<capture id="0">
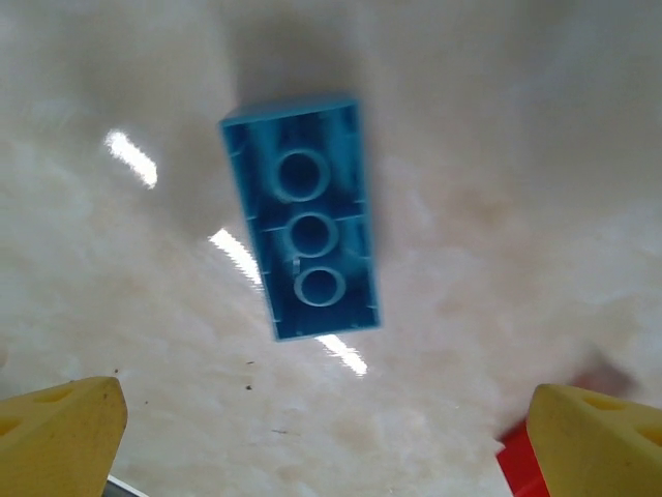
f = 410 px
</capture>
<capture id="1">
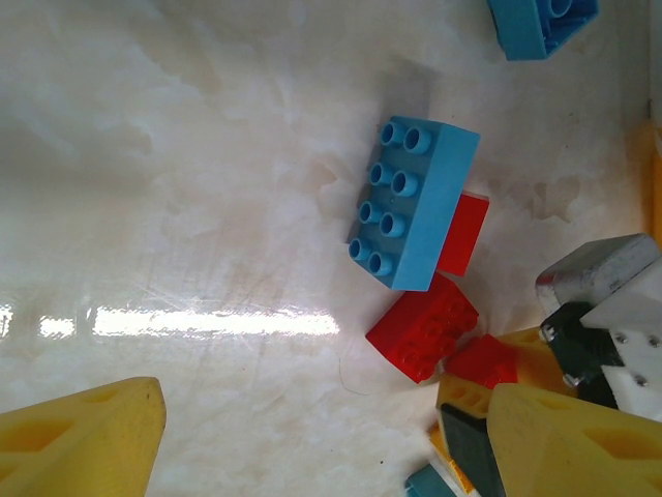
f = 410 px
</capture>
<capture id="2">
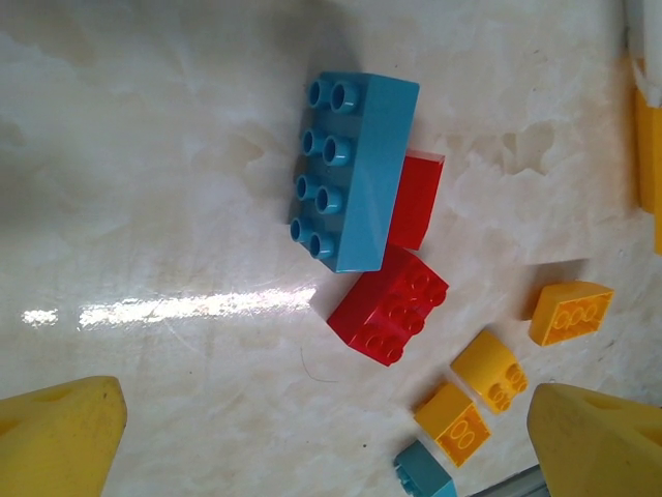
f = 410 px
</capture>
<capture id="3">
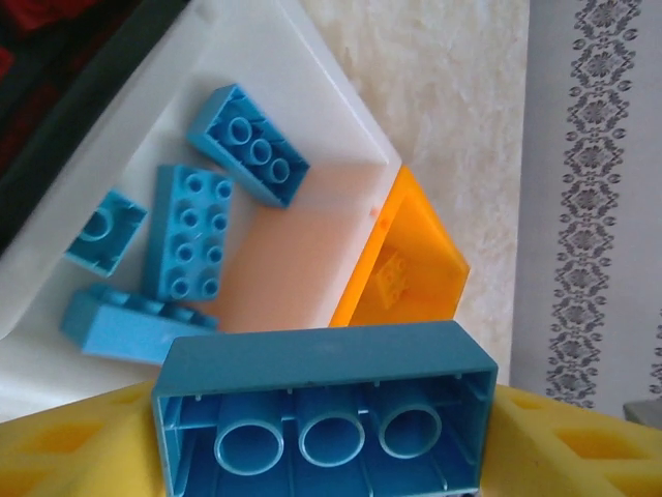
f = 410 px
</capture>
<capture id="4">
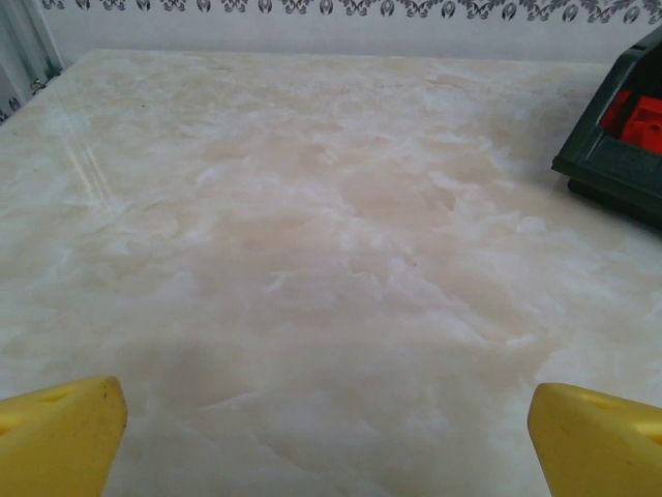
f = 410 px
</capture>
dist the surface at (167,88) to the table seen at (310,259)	9.6 in
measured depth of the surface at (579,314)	7.7 in
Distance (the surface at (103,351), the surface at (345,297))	4.4 in
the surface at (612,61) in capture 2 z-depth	8.4 in
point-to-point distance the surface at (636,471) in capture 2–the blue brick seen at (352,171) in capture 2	3.8 in
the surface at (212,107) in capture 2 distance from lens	5.1 in
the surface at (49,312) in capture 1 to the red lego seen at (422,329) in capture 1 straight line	5.9 in
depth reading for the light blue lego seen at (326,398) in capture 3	3.0 in
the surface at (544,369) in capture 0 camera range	6.4 in
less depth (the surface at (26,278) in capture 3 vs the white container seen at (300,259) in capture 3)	the surface at (26,278) in capture 3
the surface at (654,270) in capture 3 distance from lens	21.3 in
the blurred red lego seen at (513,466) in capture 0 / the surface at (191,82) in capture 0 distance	7.4 in
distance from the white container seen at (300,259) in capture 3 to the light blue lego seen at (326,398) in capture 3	5.1 in
